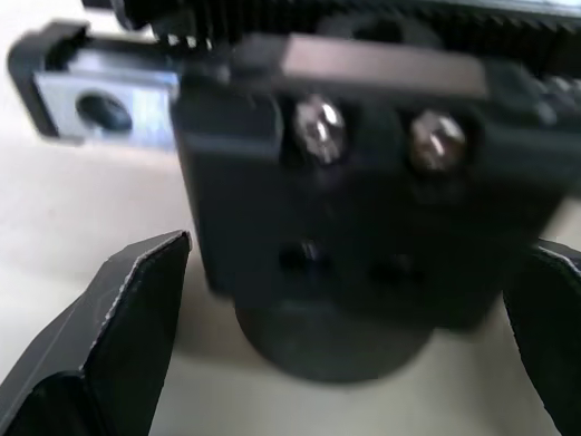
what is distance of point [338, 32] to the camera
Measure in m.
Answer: around 0.06m
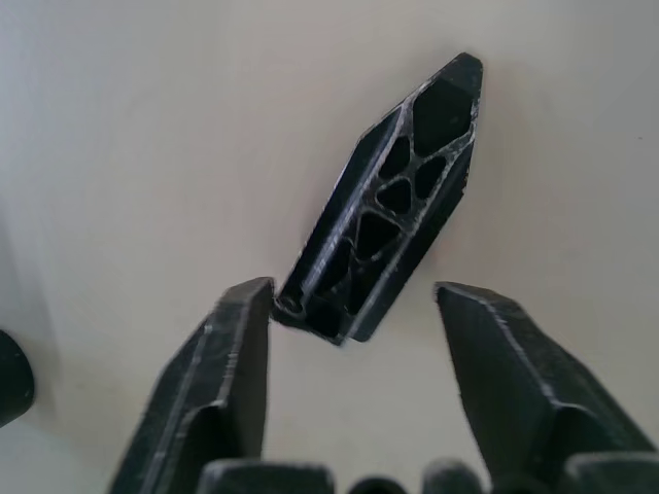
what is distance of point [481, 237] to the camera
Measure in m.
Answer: around 0.10m
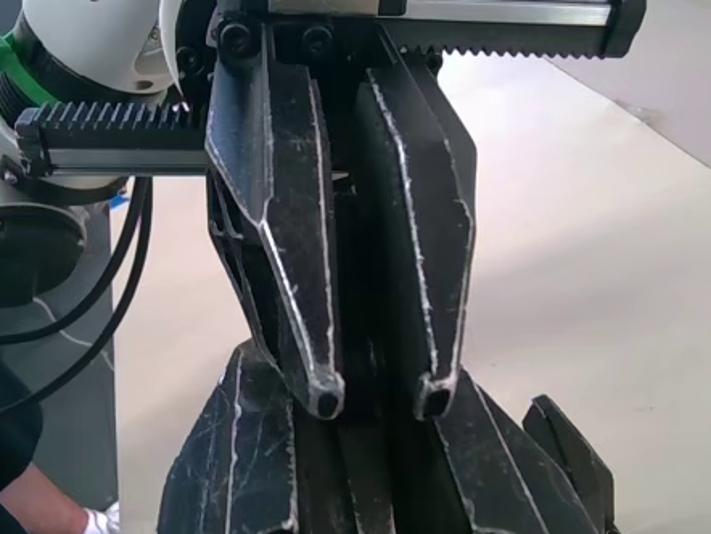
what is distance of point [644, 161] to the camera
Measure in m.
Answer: around 0.41m
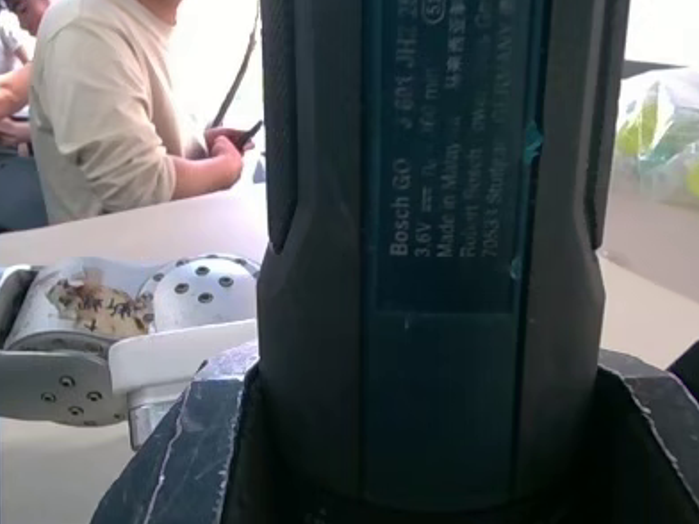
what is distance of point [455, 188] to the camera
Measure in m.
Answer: around 0.06m
